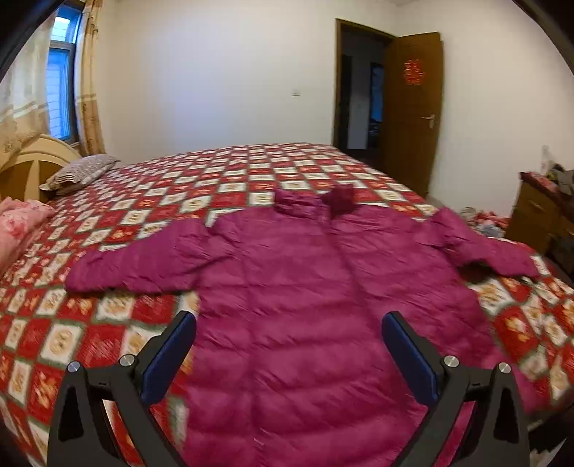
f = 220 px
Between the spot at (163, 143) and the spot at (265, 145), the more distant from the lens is the spot at (163, 143).
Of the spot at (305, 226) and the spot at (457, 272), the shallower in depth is the spot at (457, 272).
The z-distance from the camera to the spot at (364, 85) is 137.8 inches.
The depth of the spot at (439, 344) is 8.3 inches.
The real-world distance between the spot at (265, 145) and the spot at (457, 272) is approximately 52.6 inches.
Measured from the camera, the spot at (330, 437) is 5.7 inches away.
